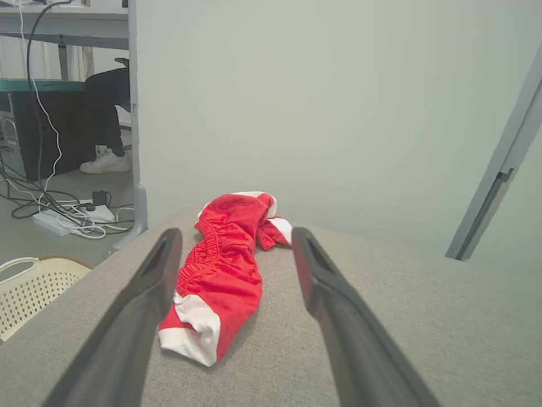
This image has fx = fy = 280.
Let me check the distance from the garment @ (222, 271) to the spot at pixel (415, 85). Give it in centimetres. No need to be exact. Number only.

65

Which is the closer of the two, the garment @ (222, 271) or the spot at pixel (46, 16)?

garment @ (222, 271)

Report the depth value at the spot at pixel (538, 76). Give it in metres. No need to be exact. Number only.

0.63

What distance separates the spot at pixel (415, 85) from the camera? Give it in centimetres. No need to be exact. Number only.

68

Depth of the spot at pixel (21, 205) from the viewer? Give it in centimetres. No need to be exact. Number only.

120

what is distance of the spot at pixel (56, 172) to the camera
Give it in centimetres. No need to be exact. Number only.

154

